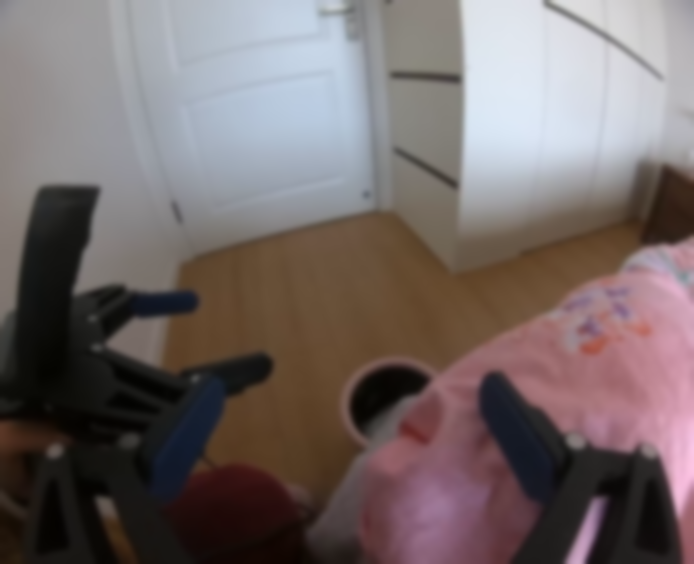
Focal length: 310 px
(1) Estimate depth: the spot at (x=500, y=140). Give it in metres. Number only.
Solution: 0.761
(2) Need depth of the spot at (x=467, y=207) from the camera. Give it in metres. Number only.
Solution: 0.880
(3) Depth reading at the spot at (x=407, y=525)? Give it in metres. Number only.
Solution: 0.080
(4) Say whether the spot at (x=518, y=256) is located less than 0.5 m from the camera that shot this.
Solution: No
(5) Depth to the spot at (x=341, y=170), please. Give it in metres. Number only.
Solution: 1.261
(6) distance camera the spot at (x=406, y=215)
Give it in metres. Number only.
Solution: 1.289
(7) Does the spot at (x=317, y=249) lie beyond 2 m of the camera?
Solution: No
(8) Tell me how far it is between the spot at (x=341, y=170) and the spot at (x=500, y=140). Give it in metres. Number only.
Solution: 0.693
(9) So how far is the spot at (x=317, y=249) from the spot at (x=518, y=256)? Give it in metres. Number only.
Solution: 0.802
